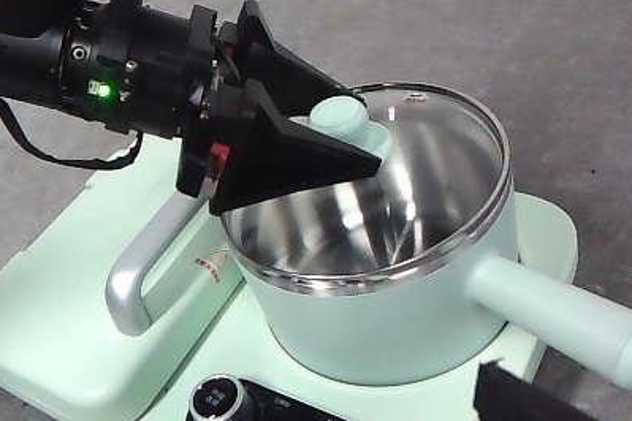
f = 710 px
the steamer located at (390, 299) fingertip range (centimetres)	23
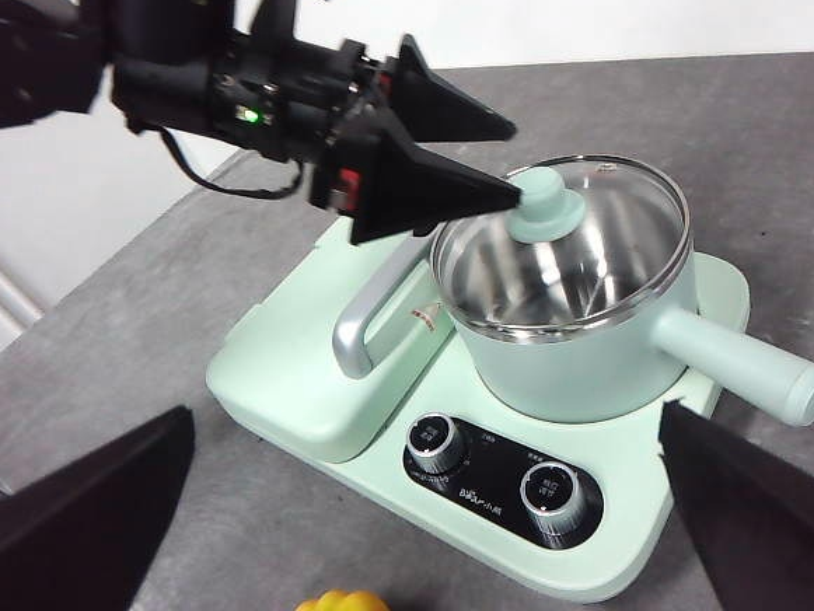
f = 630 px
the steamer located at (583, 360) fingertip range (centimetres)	24
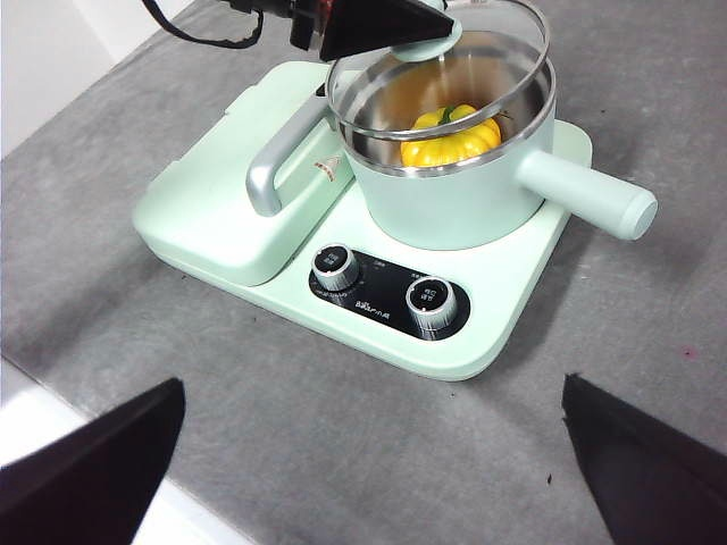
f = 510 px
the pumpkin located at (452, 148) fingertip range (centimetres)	26
